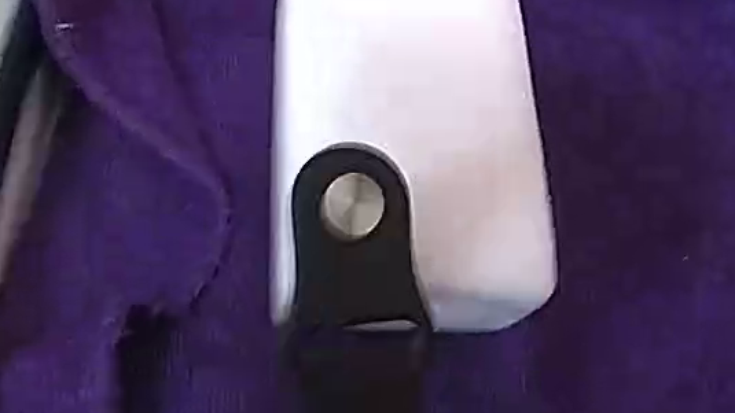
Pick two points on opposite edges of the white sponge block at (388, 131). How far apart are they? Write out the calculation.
Actual span: about 5.2 cm
Edge pixels: (274, 131), (539, 131)
Apparent span = 539 - 274 = 265 px
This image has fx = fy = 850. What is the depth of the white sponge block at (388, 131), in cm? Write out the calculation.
Distance from the camera = focal length * actual span / apparent span = 850 * 5.2 / 265 = 16.7 cm
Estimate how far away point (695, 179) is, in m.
0.212
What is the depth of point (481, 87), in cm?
16.5
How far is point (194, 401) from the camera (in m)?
0.155
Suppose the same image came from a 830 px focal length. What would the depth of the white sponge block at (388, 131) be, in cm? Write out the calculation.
Distance from the camera = focal length * actual span / apparent span = 830 * 5.2 / 265 = 16.3 cm
